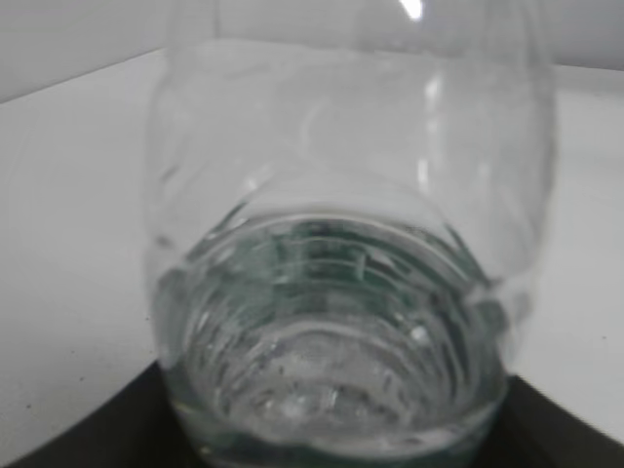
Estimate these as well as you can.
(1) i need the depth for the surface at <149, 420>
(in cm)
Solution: ~7.3 centimeters
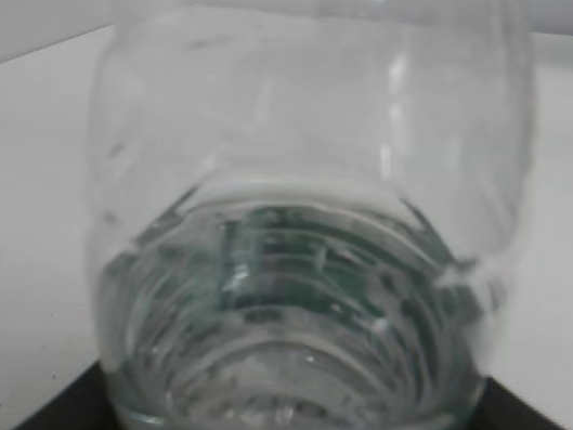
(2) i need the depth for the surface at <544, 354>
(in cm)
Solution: ~18.8 centimeters
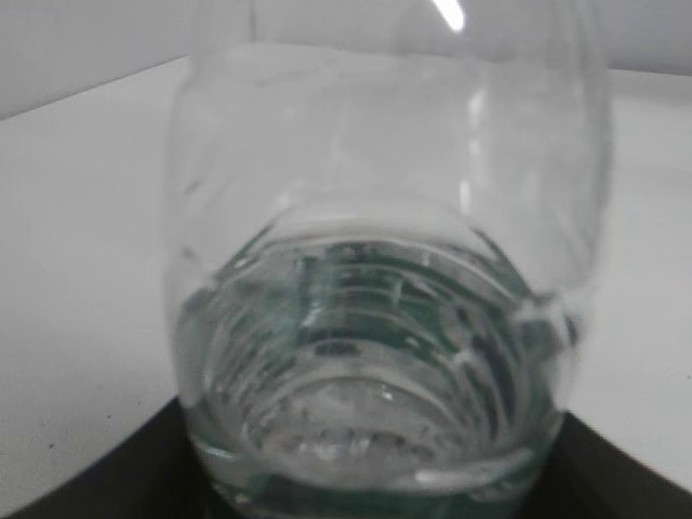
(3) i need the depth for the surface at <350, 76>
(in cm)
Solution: ~45.8 centimeters
